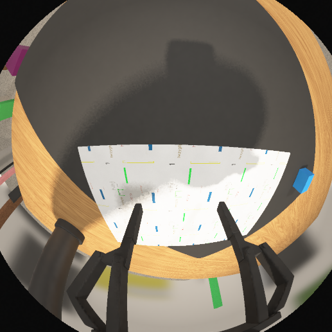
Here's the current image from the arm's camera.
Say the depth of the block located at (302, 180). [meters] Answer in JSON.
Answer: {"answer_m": 0.117}
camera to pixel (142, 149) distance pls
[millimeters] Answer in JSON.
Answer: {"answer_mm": 116}
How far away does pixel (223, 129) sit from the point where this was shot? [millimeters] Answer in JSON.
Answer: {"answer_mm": 105}
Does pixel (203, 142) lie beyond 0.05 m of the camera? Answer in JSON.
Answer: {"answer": true}
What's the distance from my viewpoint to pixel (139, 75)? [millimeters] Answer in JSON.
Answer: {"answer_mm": 83}
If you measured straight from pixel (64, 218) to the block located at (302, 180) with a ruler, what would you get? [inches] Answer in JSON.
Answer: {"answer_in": 20.3}
